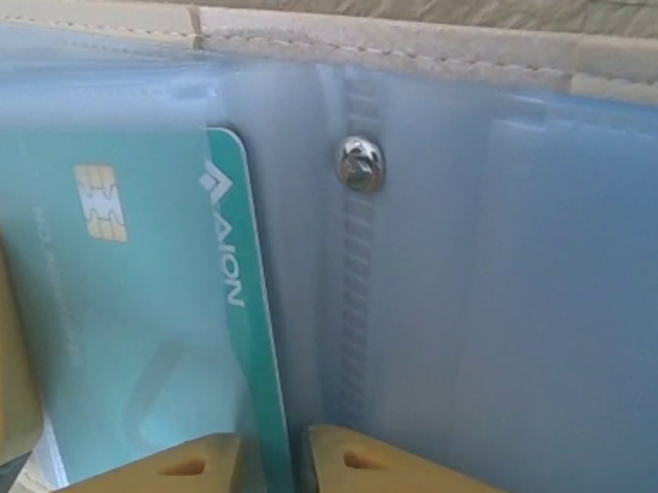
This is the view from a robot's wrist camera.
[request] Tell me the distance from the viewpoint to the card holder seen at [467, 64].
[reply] 0.068 meters
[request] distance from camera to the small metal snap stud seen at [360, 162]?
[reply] 0.079 meters
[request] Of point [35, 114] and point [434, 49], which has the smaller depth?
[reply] Point [434, 49]
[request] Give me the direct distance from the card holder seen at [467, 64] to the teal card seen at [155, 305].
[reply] 0.055 meters
